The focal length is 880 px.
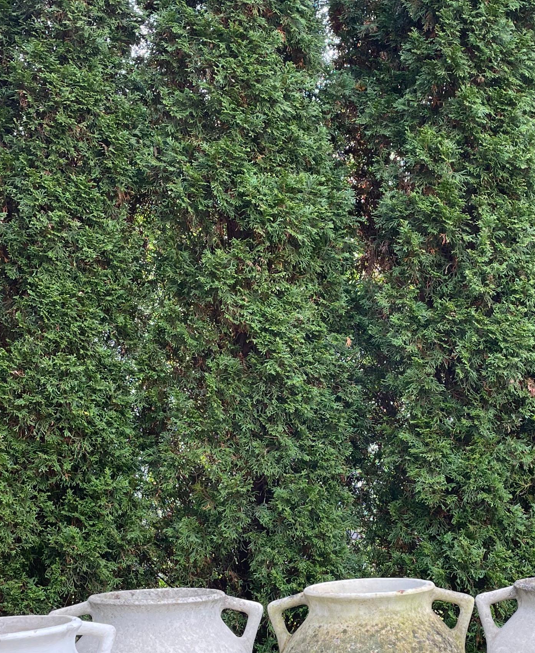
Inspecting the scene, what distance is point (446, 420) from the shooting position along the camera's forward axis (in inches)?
199

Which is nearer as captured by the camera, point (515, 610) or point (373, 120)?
point (515, 610)

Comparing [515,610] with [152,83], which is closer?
[515,610]

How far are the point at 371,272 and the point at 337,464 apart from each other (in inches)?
50.7

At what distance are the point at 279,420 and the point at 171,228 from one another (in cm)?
128

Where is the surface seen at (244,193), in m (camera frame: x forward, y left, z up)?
(5.19, 0.12, 0.74)

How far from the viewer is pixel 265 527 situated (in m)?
5.00

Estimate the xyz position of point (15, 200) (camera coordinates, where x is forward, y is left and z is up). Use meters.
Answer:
(5.26, 1.40, 0.69)

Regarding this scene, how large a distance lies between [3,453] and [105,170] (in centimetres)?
171

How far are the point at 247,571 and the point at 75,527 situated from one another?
3.38 feet

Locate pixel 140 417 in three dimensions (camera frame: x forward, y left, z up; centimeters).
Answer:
(519, 73, -53)

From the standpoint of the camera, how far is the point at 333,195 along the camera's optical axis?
5427mm

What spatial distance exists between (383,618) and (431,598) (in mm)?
298

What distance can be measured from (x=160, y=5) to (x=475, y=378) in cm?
295

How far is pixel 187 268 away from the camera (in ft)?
17.1

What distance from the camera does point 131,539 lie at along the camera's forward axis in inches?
194

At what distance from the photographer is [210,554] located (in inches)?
196

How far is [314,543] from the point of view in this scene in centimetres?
494

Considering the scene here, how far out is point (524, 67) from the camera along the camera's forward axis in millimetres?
5347

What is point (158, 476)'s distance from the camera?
16.5 ft
